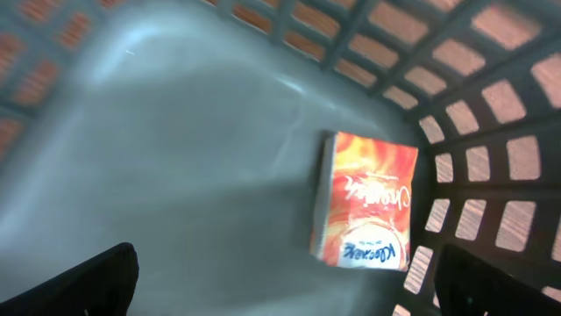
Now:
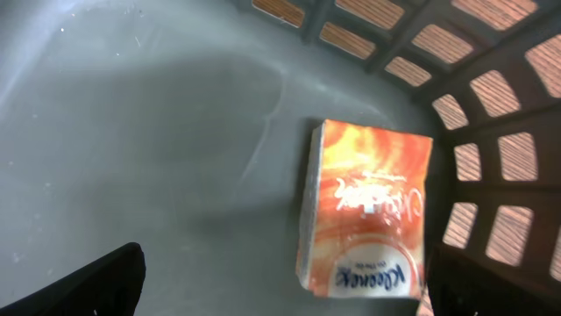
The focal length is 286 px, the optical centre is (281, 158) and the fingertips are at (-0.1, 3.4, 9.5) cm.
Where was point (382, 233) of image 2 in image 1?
[379, 219]
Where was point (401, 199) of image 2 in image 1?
[393, 193]
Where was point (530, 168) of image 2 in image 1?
[486, 171]
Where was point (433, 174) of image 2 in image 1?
[418, 176]
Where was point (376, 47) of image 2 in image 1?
[377, 79]
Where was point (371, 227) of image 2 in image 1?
[371, 214]
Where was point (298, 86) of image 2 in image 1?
[314, 105]
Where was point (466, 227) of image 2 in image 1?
[441, 217]
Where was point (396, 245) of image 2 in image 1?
[390, 228]
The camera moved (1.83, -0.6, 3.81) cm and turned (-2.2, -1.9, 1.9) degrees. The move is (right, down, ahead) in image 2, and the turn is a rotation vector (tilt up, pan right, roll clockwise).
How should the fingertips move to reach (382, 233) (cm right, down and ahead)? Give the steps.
Match in image 1: (379, 219)
Lens distortion: small
Without the rotation = (379, 219) rotated by (2.2, 1.9, -1.9) degrees = (391, 205)
Parallax in y = 205 - 233 = -28 px
Pixels from centre = 205 - 158 = 47 px
Depth = (focal length * move down - pixels from centre * move ahead) / parallax = (286 * (-0.6) - 47 * 3.81) / (-28) = (-171.6 - 179.07) / (-28) = -350.67 / (-28) = 12.5 cm
Right of the camera = (x - centre x) * depth / focal length = (382 - 281) * 12.5 / 286 = 4.4 cm
Down from the camera = (y - centre y) * depth / focal length = (233 - 158) * 12.5 / 286 = 3.3 cm
Offset = (right, down, depth) - fingertips = (4.4, 3.3, 12.5) - (-0.1, 3.4, 9.5) = (4.5, -0.1, 3.0) cm
Would the fingertips close on that exact spot? no
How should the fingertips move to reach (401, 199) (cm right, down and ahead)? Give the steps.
Match in image 1: (393, 193)
Lens distortion: small
Without the rotation = (393, 193) rotated by (2.2, 1.9, -1.9) degrees = (405, 178)
Parallax in y = 178 - 199 = -21 px
Pixels from centre = 178 - 158 = 20 px
Depth = (focal length * move down - pixels from centre * move ahead) / parallax = (286 * (-0.6) - 20 * 3.81) / (-21) = (-171.6 - 76.2) / (-21) = -247.8 / (-21) = 11.8 cm
Right of the camera = (x - centre x) * depth / focal length = (401 - 281) * 11.8 / 286 = 5.0 cm
Down from the camera = (y - centre y) * depth / focal length = (199 - 158) * 11.8 / 286 = 1.7 cm
Offset = (right, down, depth) - fingertips = (5.0, 1.7, 11.8) - (-0.1, 3.4, 9.5) = (5.1, -1.7, 2.3) cm
Would the fingertips close on that exact spot? no
